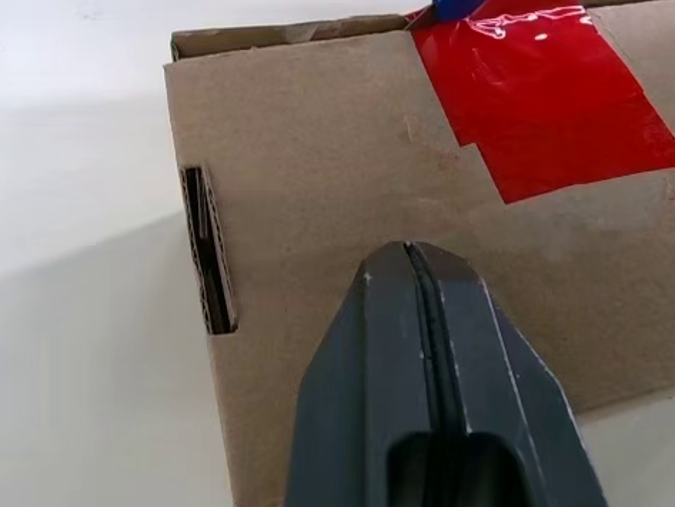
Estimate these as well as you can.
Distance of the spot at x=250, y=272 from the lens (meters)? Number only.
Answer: 0.103
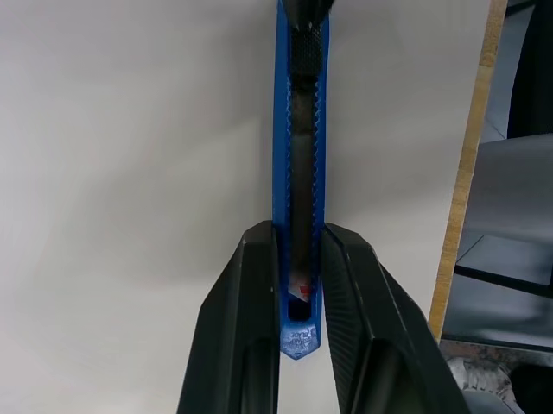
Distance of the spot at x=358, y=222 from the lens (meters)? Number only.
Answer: 0.103
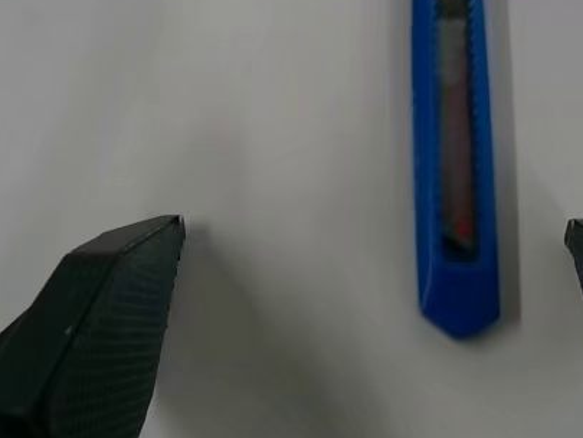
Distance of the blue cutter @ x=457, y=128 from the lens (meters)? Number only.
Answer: 0.102
